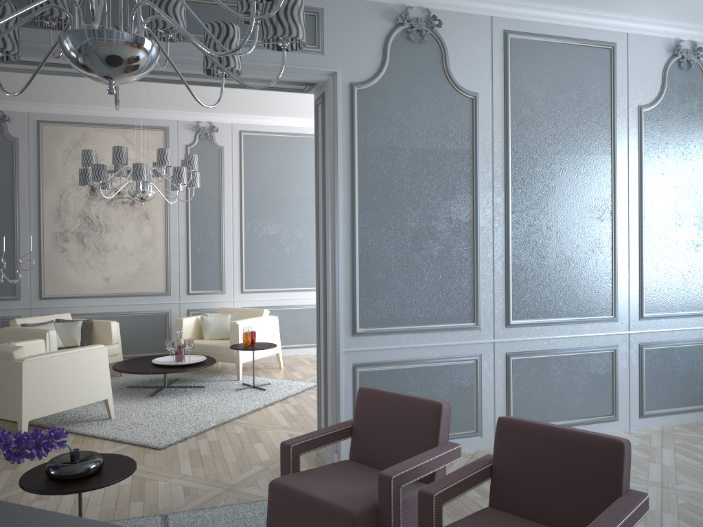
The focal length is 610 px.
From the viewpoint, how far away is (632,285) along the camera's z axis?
408 cm

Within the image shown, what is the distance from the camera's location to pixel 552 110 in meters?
3.88

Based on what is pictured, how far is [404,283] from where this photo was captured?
140 inches

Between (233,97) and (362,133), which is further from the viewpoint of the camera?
(233,97)

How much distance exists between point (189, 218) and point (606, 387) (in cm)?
457

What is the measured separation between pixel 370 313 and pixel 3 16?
2.35 m

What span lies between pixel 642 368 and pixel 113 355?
15.1ft

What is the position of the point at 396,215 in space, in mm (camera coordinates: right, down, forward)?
(262, -220, 3550)

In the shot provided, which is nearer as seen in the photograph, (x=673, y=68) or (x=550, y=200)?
(x=550, y=200)

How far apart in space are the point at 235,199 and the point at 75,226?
1.69 m

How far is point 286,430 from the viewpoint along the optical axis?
4.16 meters

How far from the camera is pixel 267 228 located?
6.98 meters

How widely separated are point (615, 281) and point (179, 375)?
13.4 ft

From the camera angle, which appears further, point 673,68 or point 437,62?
point 673,68

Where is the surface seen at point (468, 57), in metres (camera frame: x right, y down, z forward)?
(0.71, -1.19, 3.69)

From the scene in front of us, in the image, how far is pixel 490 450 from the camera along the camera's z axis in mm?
3712

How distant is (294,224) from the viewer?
23.2 feet

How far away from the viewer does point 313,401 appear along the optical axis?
16.2 feet

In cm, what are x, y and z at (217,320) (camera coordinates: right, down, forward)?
(-137, 70, 623)

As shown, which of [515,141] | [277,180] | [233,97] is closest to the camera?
[515,141]

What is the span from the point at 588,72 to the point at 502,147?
82 cm

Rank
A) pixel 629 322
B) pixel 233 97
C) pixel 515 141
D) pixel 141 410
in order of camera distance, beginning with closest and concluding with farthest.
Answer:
pixel 515 141 < pixel 629 322 < pixel 141 410 < pixel 233 97

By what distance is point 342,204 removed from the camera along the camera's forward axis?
3.45 m
